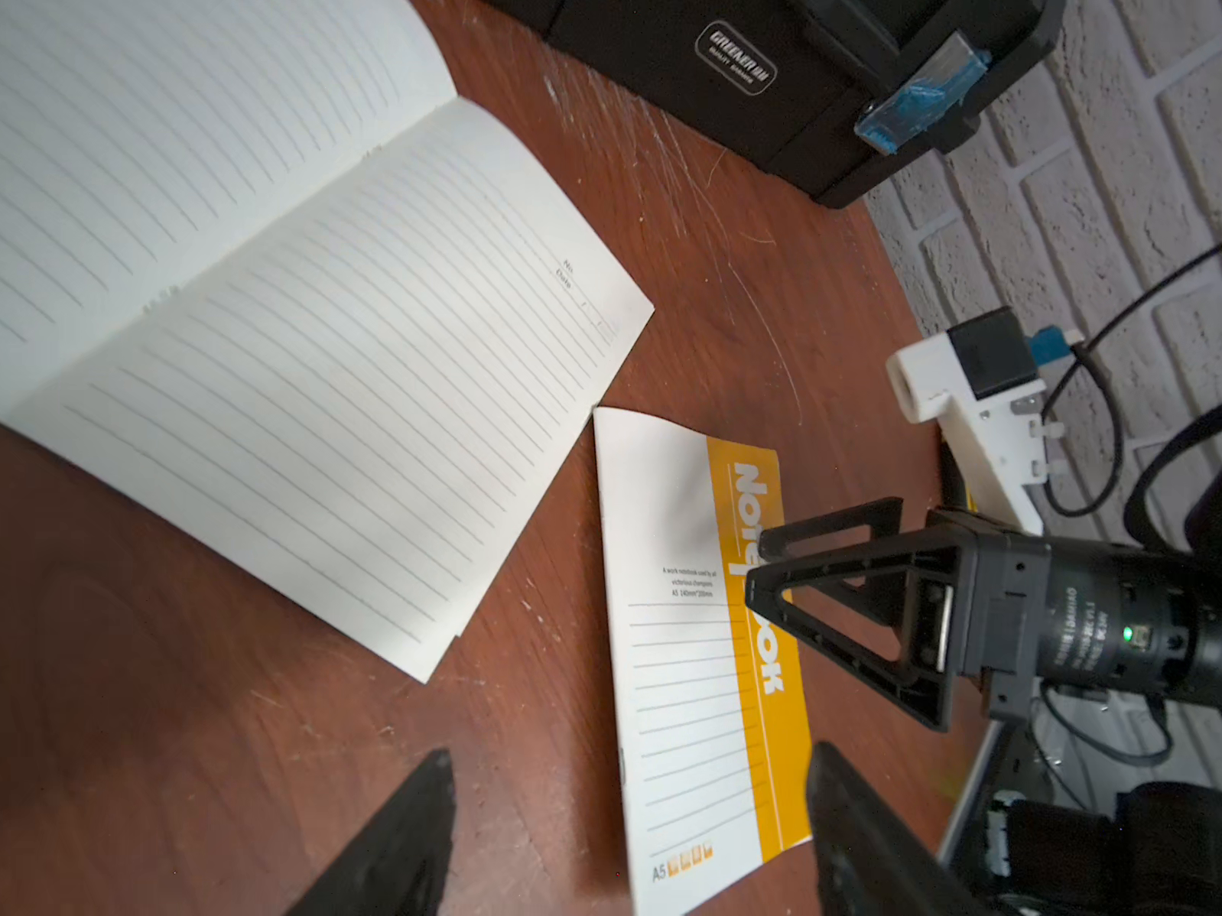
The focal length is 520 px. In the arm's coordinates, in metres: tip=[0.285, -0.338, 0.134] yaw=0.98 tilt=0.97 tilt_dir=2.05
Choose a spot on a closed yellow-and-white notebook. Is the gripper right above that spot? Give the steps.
Closed yellow-and-white notebook: pixel (693, 699)
Going straight down, the gripper lands at: (446, 717)
Error right in the image ≈ 0.116 m
Error up in the image ≈ 0.003 m
Image right, in the arm's axes = (cos(yaw), sin(yaw)) = (cos(0.98), sin(0.98)) = (0.557, 0.830)
Image up, in the arm's axes = (-sin(yaw), cos(yaw)) = (-0.830, 0.557)
Move = error right * image right + error up * image up = 0.116 * (0.557, 0.830) + 0.003 * (-0.830, 0.557) = (0.062, 0.098) m
Goal = tip + move = (0.285, -0.338) + (0.062, 0.098) = (0.347, -0.240) m
Distance to move = sqrt(0.062^2 + 0.098^2) = 0.116 m
Lined up (within 0.02 m)? 0.116 >= 0.02, so no
